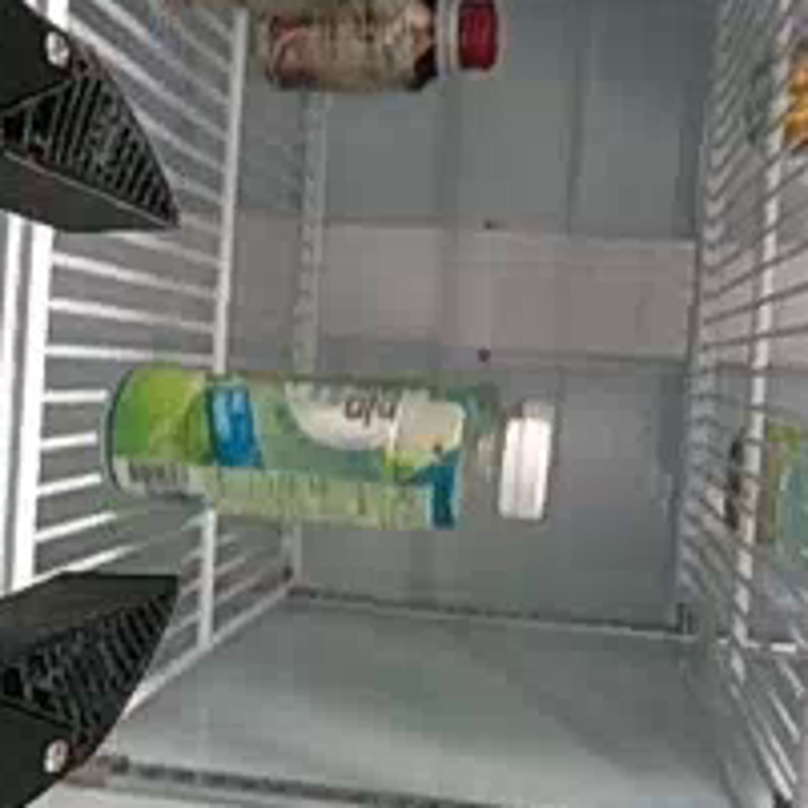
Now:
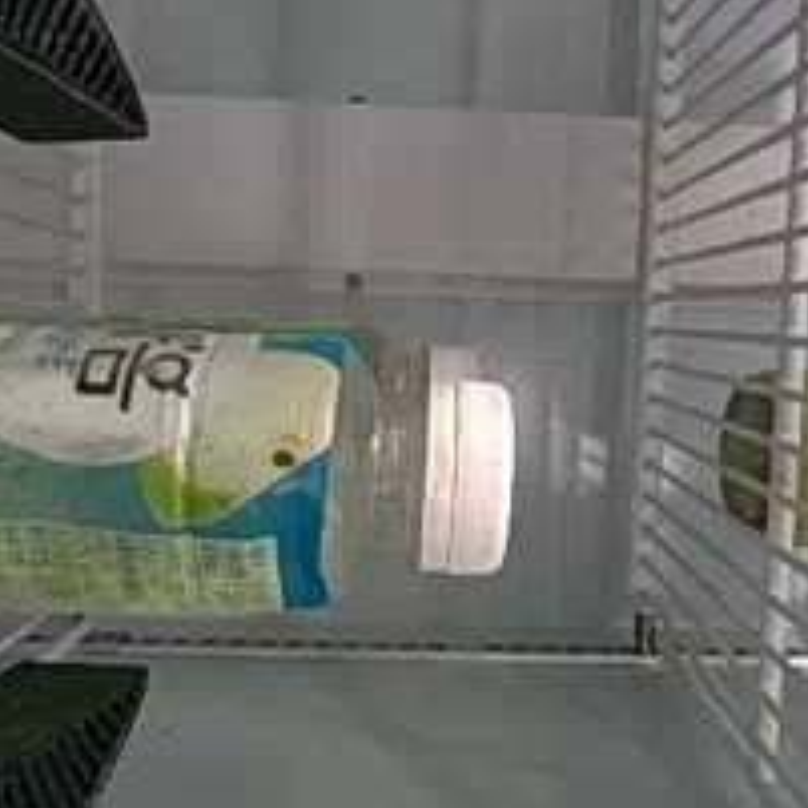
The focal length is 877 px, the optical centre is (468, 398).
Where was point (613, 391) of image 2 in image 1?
[672, 437]
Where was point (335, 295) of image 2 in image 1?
[471, 363]
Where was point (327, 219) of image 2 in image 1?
[468, 311]
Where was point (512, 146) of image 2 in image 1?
[599, 262]
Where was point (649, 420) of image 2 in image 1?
[695, 459]
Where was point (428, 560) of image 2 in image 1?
[502, 505]
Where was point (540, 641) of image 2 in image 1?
[609, 620]
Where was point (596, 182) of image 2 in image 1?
[660, 288]
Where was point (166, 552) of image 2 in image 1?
[380, 492]
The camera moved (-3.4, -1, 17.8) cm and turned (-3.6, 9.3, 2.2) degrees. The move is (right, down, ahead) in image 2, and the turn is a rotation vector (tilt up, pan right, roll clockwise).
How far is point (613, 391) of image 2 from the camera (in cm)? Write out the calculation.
In image 1: (672, 437)
Lens distortion: small
With the camera's turn undone = (672, 437) rotated by (3.6, -9.3, -2.2) degrees = (526, 377)
Shift in x = 526 - 613 = -87 px
Pixels from centre = 526 - 468 = 58 px
Depth = (focal length * move right - pixels from centre * move ahead) / shift = (877 * (-3.4) - 58 * 17.8) / (-87) = (-2981.8 - 1032.4) / (-87) = -4014.2 / (-87) = 46.1 cm
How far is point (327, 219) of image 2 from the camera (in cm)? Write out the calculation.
In image 1: (468, 311)
Lens distortion: small
With the camera's turn undone = (468, 311) rotated by (3.6, -9.3, -2.2) degrees = (319, 256)
Shift in y = 256 - 219 = 37 px
Pixels from centre = 256 - 398 = -142 px
Depth = (focal length * move down - pixels from centre * move ahead) / shift = (877 * (-1) - (-142) * 17.8) / 37 = (-877 - (-2527.6)) / 37 = 1650.6 / 37 = 44.6 cm
